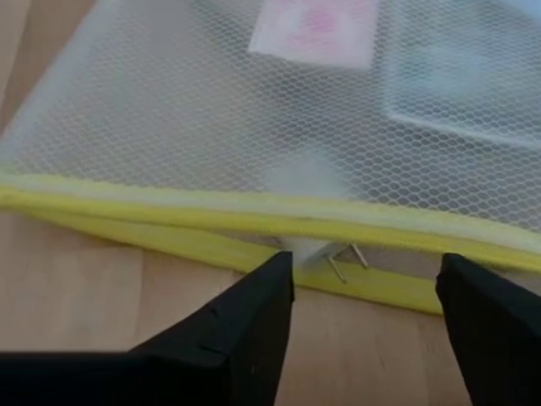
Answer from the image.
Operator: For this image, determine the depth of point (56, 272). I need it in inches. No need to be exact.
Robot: About 8 inches.
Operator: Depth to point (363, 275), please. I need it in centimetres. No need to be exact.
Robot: About 19 centimetres.
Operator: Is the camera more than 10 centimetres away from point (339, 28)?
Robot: Yes.
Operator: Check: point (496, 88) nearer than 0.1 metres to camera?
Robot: No.
